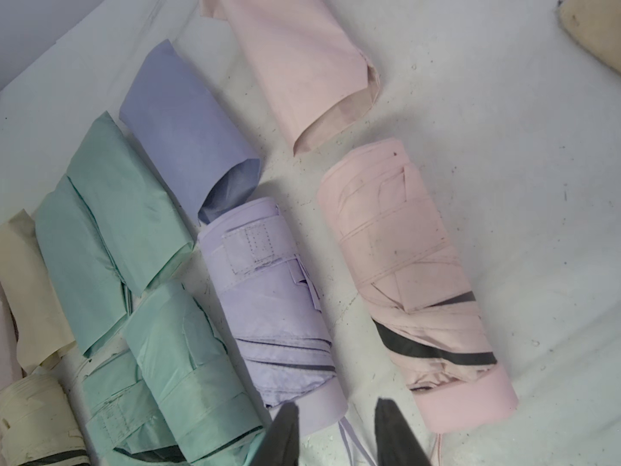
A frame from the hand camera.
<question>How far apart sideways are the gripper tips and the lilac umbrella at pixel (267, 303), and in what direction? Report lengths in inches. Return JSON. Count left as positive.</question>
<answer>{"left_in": 1.9}</answer>
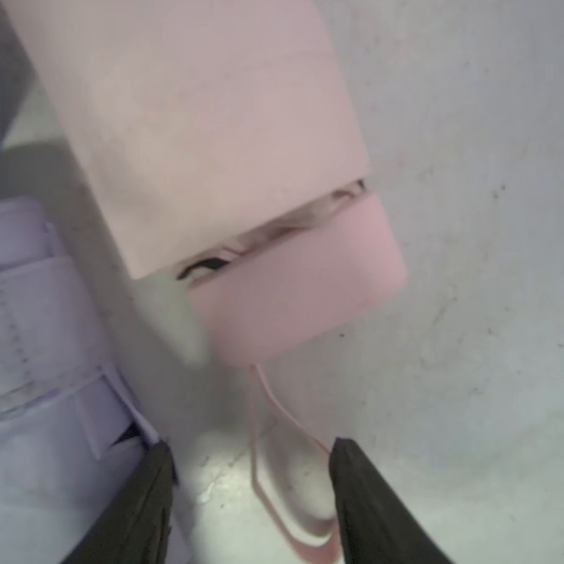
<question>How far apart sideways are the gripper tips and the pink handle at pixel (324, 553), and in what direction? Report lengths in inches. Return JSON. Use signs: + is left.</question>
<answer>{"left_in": -0.9}</answer>
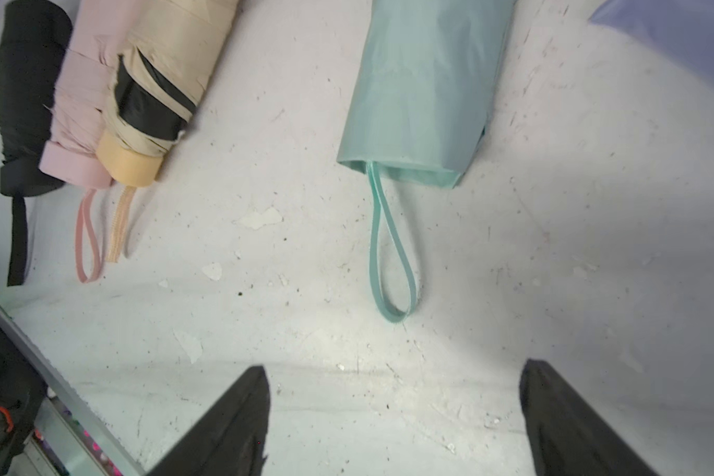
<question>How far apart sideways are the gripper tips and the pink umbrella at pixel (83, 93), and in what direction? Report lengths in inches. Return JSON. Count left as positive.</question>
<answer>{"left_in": 9.2}</answer>
